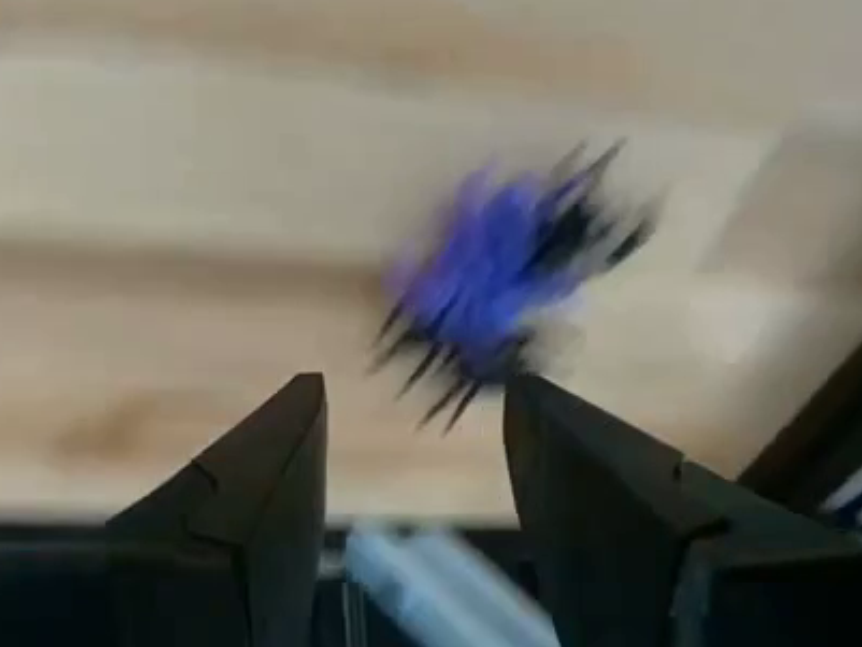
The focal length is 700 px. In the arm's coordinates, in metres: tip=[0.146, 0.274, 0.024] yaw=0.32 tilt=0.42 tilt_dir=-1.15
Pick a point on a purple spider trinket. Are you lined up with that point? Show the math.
Purple spider trinket: pixel (504, 276)
Going straight down, the gripper lands at: (409, 272)
Offset right in the picture ≈ 0.018 m
Offset up in the picture ≈ -0.001 m
Picture right, in the arm's axes = (cos(yaw), sin(yaw)) = (cos(0.32), sin(0.32)) = (0.949, 0.315)
Picture up, in the arm's axes = (-sin(yaw), cos(yaw)) = (-0.315, 0.949)
Move = offset right · picture right + offset up · picture up = 0.018 · (0.949, 0.315) + (-0.001) · (-0.315, 0.949) = (0.017, 0.005) m
New position = tip + move = (0.146, 0.274) + (0.017, 0.005) = (0.163, 0.279) m
Length of the move = √(0.017² + 0.005²) = 0.018 m
Lined up (within 0.02 m)? 0.018 < 0.02, so yes
